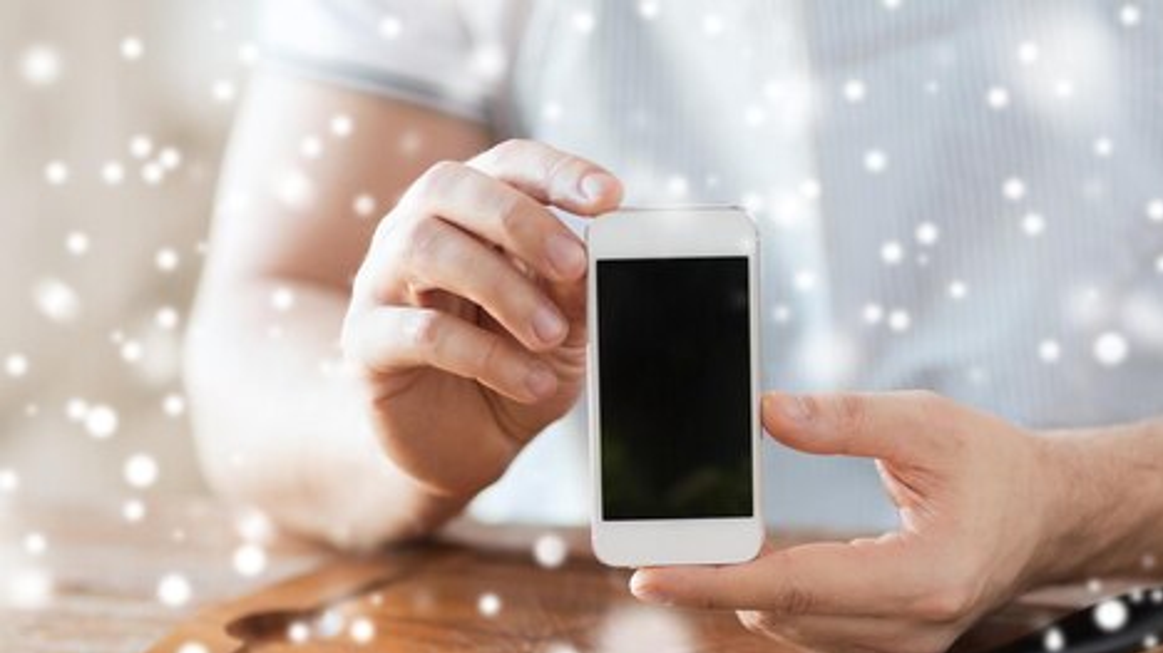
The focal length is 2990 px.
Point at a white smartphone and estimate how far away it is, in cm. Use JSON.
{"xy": [674, 386], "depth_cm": 103.8}
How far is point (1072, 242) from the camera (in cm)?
142.7
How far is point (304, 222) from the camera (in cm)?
142.2
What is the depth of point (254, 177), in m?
1.432
